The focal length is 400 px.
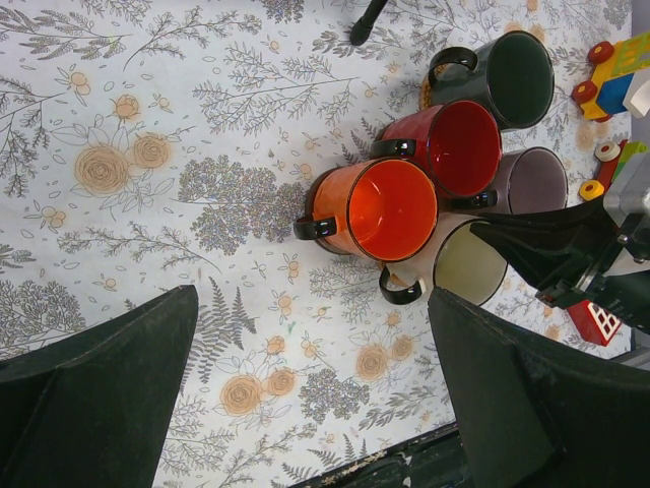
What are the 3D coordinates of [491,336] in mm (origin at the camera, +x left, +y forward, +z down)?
(-43, 97, 22)

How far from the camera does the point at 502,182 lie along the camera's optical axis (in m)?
0.383

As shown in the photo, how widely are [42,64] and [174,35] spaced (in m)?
0.104

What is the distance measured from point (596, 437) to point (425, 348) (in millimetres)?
428

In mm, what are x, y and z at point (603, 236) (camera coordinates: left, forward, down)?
(-195, 268, -8)

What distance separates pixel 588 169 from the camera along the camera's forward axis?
0.569 meters

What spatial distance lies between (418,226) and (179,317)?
0.266m

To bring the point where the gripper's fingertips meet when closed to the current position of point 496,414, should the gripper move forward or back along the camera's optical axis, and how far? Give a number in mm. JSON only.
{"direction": "back", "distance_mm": 55}

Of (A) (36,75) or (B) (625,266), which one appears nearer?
(B) (625,266)

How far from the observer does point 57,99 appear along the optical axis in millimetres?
306

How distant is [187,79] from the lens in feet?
1.126

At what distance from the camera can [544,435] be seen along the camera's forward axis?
2.95 inches

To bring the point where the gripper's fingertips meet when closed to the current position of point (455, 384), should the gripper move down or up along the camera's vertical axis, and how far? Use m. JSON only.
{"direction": "down", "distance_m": 0.024}

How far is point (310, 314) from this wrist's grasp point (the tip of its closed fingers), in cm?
26.4

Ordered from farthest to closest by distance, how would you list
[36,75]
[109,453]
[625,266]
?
[36,75] → [625,266] → [109,453]

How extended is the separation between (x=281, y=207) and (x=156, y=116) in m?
0.135

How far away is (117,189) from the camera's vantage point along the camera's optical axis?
328 millimetres

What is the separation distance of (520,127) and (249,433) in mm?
400

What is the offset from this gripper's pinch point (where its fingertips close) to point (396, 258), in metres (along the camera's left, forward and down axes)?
(-0.068, 0.183, -0.009)

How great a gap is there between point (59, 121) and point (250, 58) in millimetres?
169

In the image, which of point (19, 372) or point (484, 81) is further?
point (484, 81)

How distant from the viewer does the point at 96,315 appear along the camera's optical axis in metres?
0.329

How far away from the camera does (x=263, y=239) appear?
382 mm

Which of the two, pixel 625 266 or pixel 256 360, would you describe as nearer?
pixel 625 266

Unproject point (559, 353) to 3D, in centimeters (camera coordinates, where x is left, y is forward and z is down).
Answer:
(-5.2, 8.4, 2.3)

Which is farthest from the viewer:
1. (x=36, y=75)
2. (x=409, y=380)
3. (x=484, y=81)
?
(x=409, y=380)

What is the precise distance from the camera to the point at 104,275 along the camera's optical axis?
32.9cm
